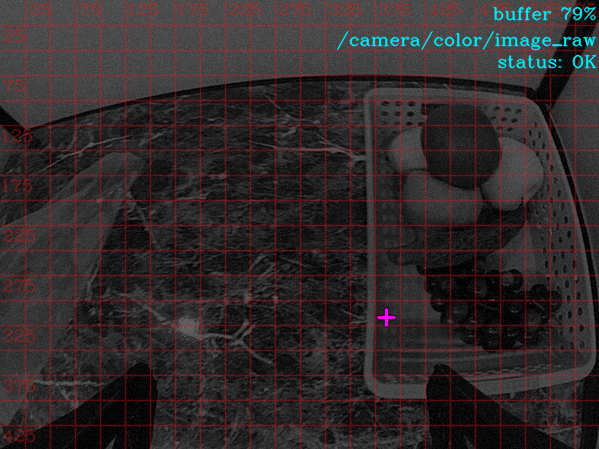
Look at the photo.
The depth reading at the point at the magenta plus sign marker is 30.0 centimetres.
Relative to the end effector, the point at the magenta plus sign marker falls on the right.
